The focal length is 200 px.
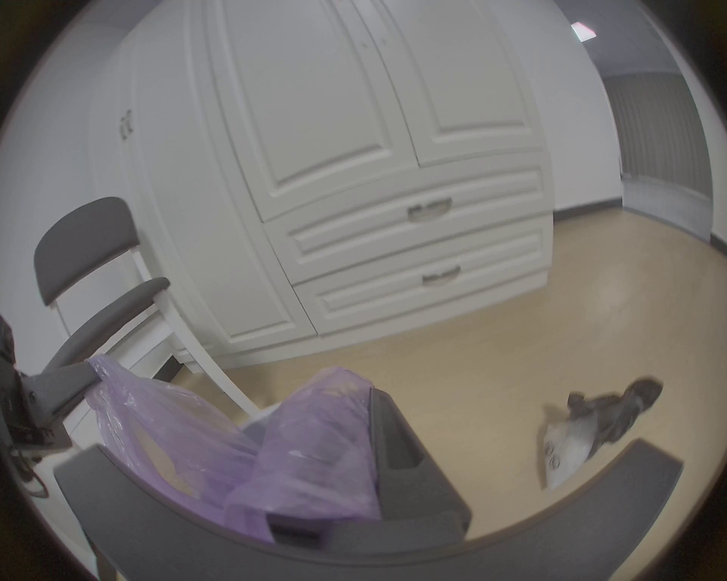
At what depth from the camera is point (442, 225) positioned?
44.4 centimetres

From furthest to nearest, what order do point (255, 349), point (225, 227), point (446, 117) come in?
point (255, 349) > point (225, 227) > point (446, 117)

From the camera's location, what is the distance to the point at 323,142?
1.204ft

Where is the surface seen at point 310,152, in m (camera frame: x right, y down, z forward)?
(-0.119, -0.311, 0.377)

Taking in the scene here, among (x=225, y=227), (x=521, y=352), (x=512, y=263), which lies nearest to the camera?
(x=521, y=352)

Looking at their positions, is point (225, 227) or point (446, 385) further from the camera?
point (225, 227)

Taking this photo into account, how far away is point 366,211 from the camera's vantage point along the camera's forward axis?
1.425 feet

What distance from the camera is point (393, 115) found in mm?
340

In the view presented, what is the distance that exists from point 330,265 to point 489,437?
50.7cm

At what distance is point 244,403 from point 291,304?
0.294 m

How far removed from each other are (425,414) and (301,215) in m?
0.520

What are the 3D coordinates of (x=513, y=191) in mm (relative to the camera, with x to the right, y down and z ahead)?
(386, -257, 394)

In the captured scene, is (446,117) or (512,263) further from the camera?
(512,263)

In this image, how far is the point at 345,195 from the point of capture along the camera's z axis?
418 millimetres

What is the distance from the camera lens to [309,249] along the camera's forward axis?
0.475 metres

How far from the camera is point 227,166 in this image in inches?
14.78

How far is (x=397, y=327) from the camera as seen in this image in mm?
597

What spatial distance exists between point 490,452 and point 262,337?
0.681 m

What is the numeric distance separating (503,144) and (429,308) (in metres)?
0.492

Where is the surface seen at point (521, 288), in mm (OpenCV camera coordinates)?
(514, -10, 534)

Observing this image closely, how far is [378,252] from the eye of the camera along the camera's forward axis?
18.82 inches

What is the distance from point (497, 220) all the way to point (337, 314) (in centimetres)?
51.0

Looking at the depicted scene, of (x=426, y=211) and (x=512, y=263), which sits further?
(x=512, y=263)
